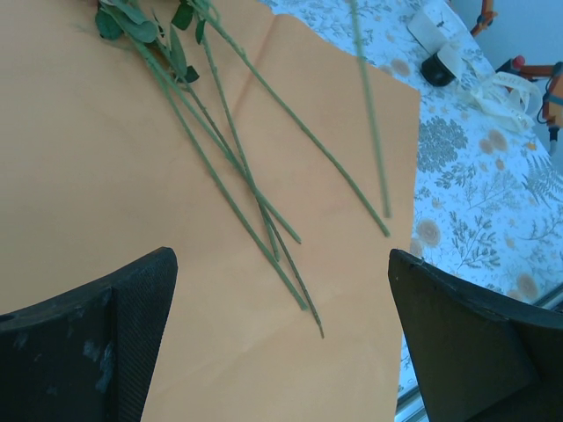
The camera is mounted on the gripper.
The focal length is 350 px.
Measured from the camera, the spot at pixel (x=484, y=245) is 505 mm away.
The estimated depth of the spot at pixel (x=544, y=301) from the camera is 504 mm.
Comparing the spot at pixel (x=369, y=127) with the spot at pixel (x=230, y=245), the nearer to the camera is the spot at pixel (x=230, y=245).
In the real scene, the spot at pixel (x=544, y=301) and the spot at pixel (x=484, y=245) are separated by 121 mm, point to point.
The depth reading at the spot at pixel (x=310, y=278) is 391 mm.
